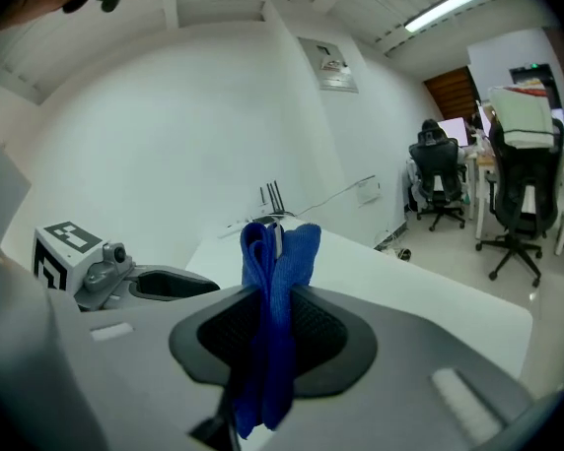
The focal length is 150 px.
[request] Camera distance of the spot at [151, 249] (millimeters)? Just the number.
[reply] 850
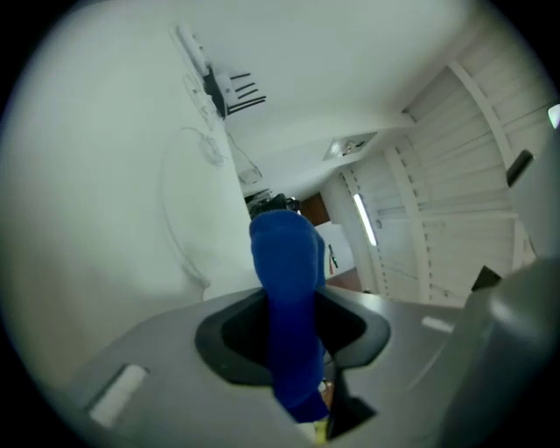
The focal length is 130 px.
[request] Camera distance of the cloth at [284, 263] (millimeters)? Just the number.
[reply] 94
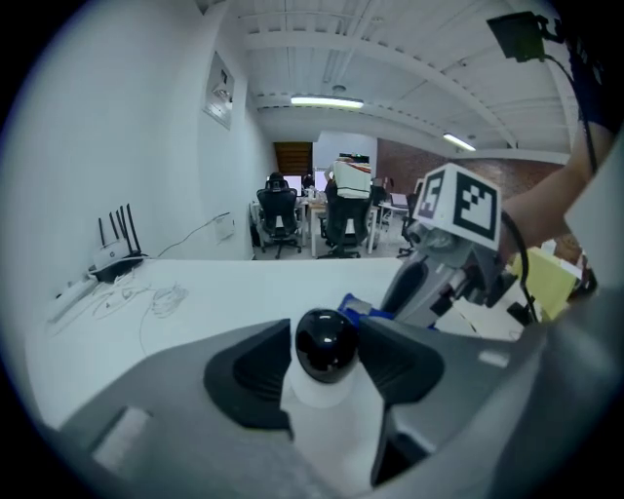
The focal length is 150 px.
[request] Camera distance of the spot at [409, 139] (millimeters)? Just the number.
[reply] 2847
